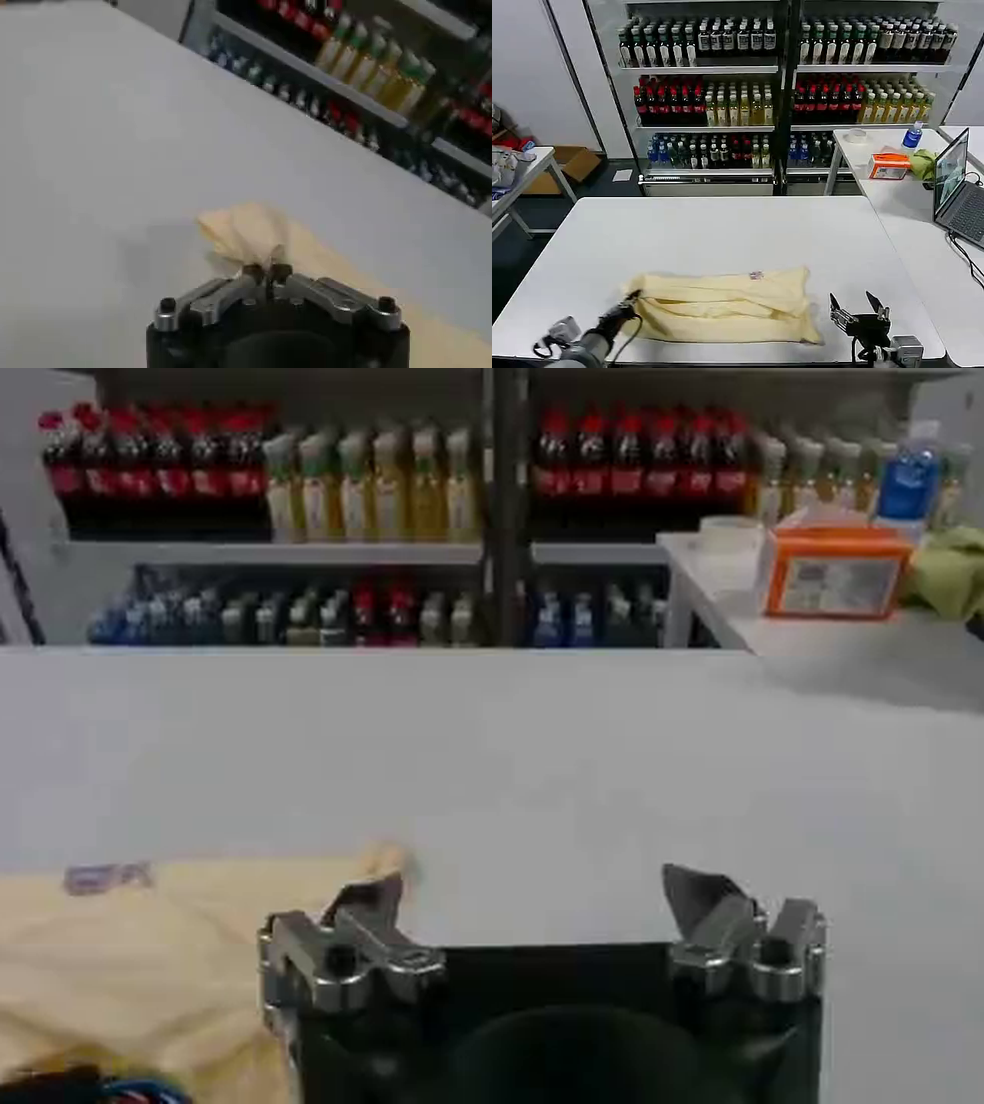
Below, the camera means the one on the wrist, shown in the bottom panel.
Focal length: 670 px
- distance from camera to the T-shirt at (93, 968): 13 in
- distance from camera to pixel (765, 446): 51 in
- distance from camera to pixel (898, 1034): 11 in
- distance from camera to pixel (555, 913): 14 in
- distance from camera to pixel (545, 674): 25 in
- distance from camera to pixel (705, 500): 52 in
